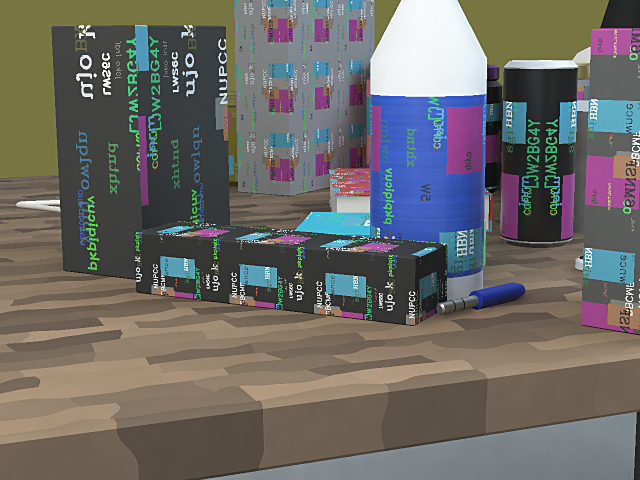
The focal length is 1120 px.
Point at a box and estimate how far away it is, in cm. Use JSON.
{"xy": [294, 271], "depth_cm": 62.6}
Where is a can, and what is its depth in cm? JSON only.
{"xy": [538, 152], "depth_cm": 79.9}
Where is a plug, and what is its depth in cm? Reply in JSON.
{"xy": [484, 298], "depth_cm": 62.8}
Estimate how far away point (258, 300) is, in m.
0.640
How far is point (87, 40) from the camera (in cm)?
70.5
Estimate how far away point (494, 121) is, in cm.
107.8
